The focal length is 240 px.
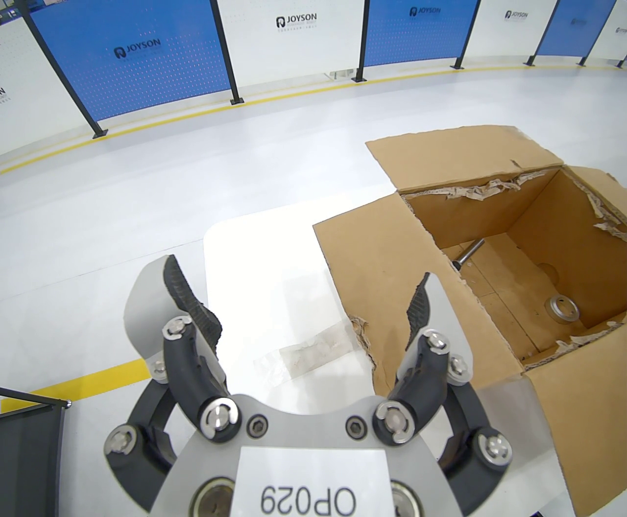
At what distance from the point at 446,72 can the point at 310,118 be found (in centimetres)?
204.7

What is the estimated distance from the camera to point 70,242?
1.35m

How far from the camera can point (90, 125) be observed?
208.6cm

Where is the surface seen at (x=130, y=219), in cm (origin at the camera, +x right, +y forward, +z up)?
(-109.2, 144.1, 28.1)

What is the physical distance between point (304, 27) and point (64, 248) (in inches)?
106.17

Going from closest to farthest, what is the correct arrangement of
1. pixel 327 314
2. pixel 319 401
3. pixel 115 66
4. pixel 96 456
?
pixel 319 401 → pixel 327 314 → pixel 96 456 → pixel 115 66

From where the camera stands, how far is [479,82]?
252.3 cm

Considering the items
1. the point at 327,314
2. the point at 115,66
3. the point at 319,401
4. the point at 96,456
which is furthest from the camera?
the point at 115,66

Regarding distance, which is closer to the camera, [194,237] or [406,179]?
[406,179]

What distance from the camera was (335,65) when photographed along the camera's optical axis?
7.942 feet

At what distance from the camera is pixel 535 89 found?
8.010 feet

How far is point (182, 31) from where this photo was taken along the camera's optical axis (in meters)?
1.84

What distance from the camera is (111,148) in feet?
6.52

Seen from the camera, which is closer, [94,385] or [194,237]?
[94,385]

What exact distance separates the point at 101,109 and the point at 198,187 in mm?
1580

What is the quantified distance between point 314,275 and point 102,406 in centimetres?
108.6

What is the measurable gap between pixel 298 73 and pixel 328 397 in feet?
9.88

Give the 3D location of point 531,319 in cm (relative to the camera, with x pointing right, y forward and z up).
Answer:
(36.6, 35.5, -9.0)

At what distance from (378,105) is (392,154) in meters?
2.37

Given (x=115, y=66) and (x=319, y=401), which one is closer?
(x=319, y=401)

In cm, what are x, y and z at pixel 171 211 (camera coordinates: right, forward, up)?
(-83.7, 146.9, 33.2)

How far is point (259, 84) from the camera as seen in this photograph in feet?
7.73

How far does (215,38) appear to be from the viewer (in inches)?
77.03
